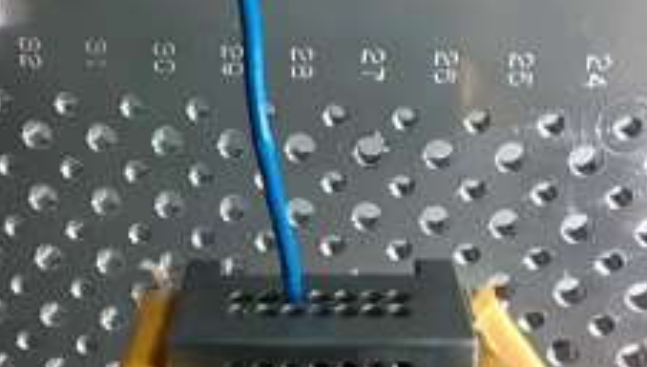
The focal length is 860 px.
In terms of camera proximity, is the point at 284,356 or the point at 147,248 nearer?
the point at 284,356

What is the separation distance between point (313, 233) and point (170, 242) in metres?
0.045

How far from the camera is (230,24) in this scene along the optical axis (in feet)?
0.792

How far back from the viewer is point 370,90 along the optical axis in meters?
0.243

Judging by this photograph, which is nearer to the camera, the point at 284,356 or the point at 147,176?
the point at 284,356

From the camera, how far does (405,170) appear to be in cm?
24.9

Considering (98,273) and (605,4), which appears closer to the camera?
(605,4)

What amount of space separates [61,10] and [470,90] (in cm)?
11.8

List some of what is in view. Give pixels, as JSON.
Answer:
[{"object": "black holed block", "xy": [322, 331]}]

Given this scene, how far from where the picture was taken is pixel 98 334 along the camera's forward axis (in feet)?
0.912

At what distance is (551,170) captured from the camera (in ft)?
0.801

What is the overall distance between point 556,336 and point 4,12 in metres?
0.188

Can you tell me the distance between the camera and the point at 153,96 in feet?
0.822

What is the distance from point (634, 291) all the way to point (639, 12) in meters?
0.080

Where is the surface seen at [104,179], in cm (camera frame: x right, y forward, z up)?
(-6.7, 26.1, 0.1)

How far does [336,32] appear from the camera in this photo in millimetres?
239

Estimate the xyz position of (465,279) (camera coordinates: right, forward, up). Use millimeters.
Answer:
(42, 258, -29)

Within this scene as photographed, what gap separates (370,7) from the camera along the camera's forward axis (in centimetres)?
23.6
